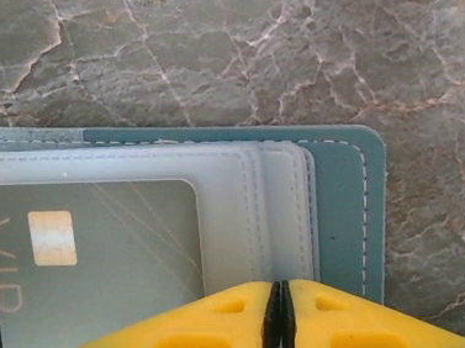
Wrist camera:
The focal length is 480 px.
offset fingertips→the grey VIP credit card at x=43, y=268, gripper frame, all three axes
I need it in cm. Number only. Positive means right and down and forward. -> -4.5, -0.7, 0.1
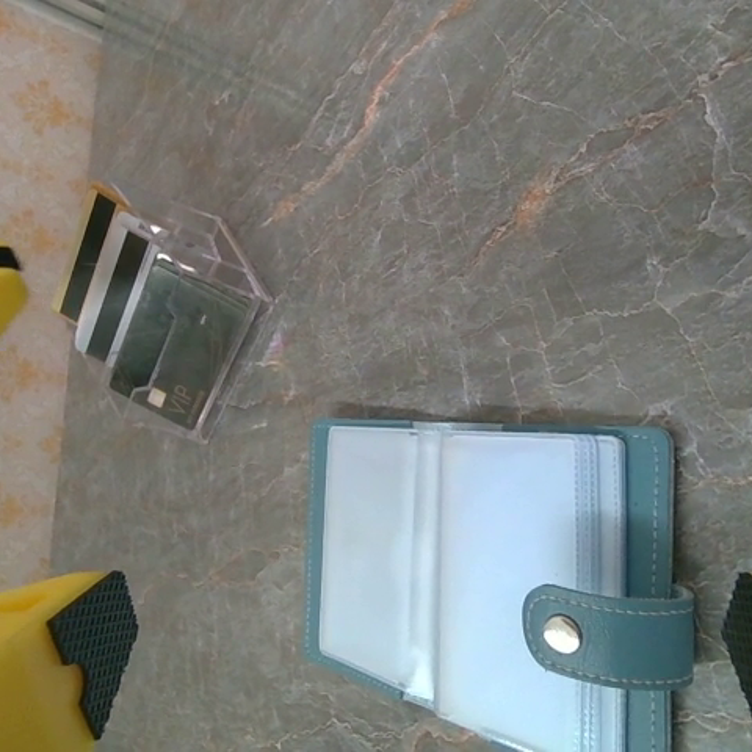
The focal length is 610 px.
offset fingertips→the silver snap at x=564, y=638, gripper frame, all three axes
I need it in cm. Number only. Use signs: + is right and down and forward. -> 3.4, 5.3, 3.8
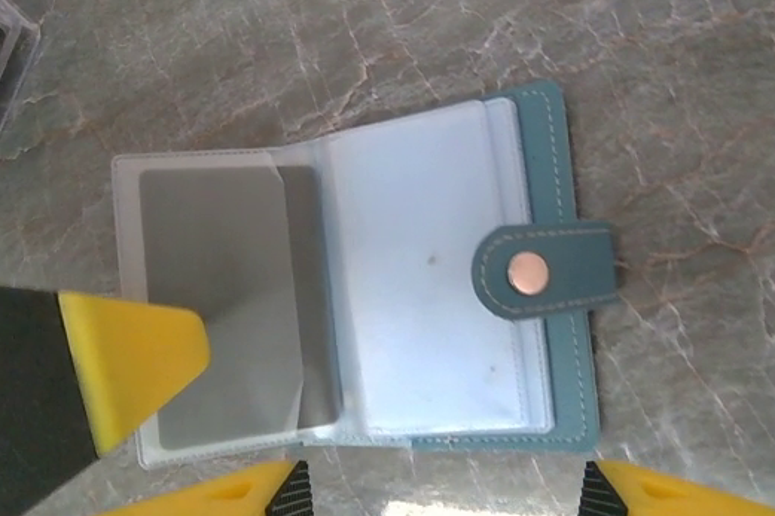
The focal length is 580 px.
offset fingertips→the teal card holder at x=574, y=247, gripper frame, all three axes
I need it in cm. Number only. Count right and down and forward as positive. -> 3.4, -1.1, 7.1
